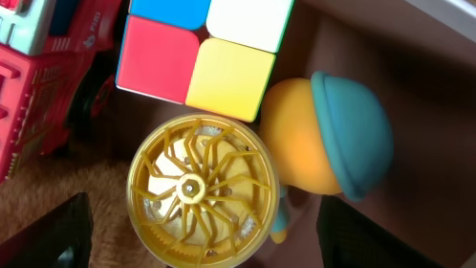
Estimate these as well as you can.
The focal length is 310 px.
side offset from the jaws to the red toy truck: left by 56 mm
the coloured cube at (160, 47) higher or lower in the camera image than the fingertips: higher
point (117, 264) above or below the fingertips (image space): below
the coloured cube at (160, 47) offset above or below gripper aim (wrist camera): up by 43 mm
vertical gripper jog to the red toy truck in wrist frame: up by 40 mm
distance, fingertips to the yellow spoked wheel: 9 mm
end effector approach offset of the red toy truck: 10 mm
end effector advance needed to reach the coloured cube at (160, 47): 26 mm
